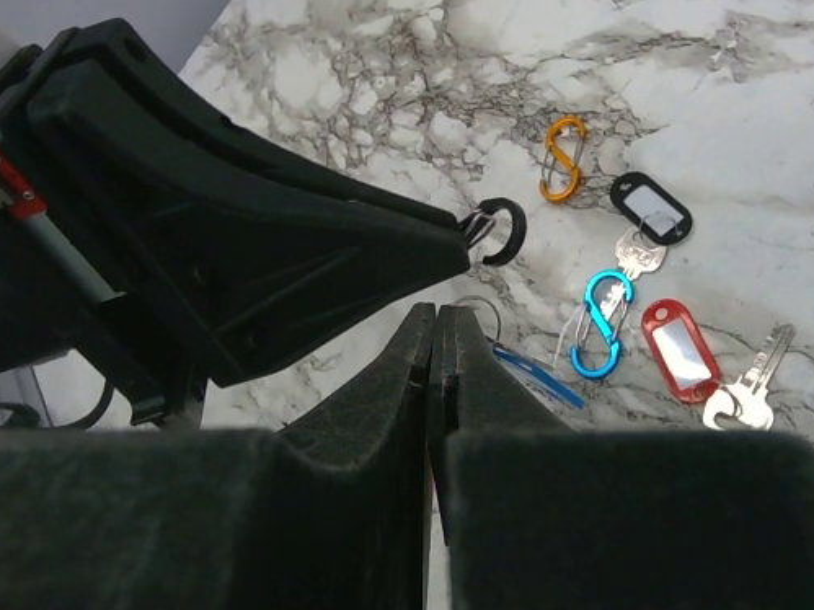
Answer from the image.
Check the length of the red tag at (689, 367). [cm]
4.8
Determine whether the black tag at (650, 207) is wider than 5 cm. Answer yes or no.
No.
How far should the jaws open to grab the red tag at (689, 367), in cm?
2.1
What is the depth value of the orange carabiner at (555, 155), in cm?
35.2
Distance between the red tag at (689, 367) and the black tag at (650, 207) please
[cm]
8.0
